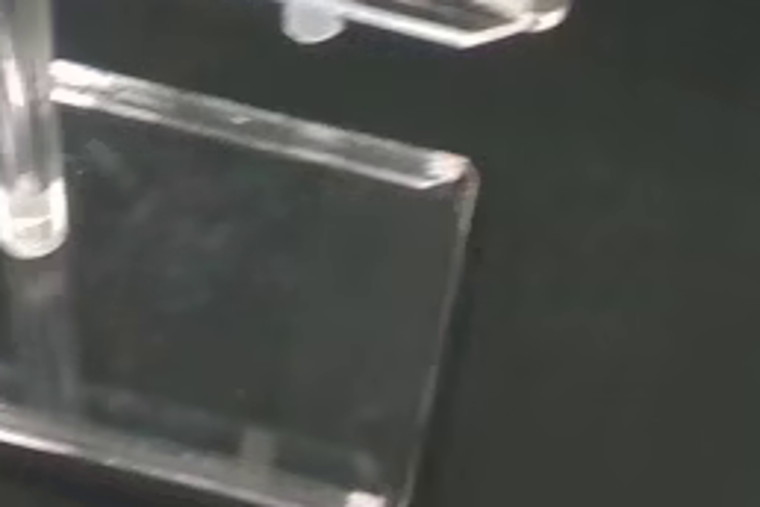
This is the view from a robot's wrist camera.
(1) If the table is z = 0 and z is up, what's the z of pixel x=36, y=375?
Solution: 0.000 m
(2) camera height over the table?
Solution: 0.379 m
